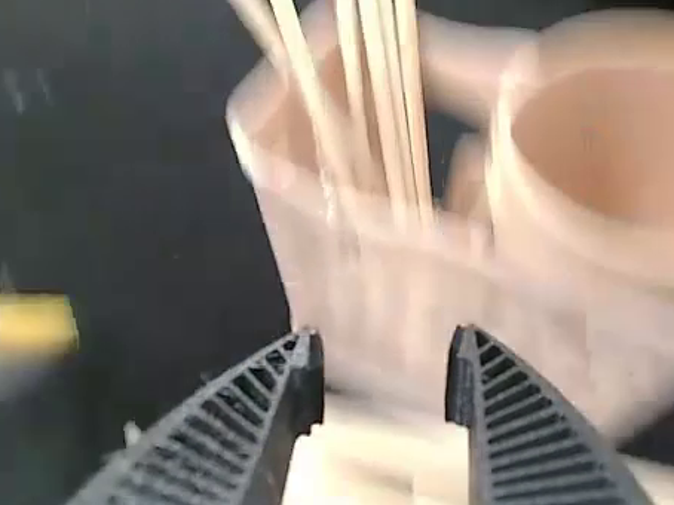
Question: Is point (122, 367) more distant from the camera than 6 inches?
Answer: yep

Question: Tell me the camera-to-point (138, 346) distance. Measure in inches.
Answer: roughly 12.2 inches

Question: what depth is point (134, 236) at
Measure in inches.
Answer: roughly 13.1 inches

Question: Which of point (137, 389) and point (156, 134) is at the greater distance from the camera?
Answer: point (156, 134)

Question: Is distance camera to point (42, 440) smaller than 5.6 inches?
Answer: nope

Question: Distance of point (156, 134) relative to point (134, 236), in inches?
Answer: roughly 2.4 inches

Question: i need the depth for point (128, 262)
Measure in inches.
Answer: roughly 12.9 inches

